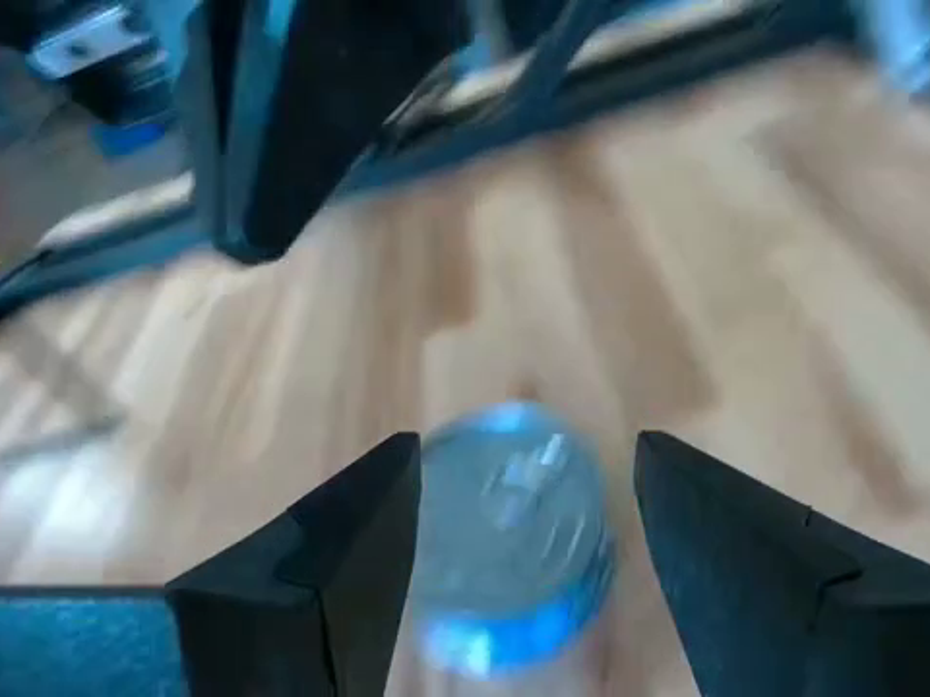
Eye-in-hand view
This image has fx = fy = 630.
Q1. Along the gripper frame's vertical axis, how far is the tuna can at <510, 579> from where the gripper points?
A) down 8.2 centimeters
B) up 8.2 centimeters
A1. A) down 8.2 centimeters

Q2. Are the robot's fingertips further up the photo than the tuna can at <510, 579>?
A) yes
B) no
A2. A) yes

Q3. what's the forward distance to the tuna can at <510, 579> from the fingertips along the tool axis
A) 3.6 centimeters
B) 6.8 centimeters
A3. B) 6.8 centimeters

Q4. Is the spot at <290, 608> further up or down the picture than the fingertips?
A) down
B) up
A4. A) down

